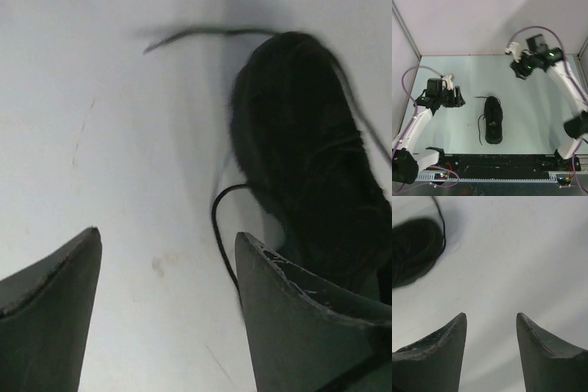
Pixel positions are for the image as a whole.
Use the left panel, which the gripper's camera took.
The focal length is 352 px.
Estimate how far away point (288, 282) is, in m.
0.090
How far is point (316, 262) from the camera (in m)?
0.275
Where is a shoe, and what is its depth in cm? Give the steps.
Position in the image: (308, 159)
Opposite edges: (259, 203), (369, 163)
Apparent span = √((369 - 259)² + (203 - 163)²) = 117 px
Real span ≈ 9.2 cm
Depth = focal length × real span / apparent span = 352 × 9.2 / 117 = 27.7 cm
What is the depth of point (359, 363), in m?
0.055
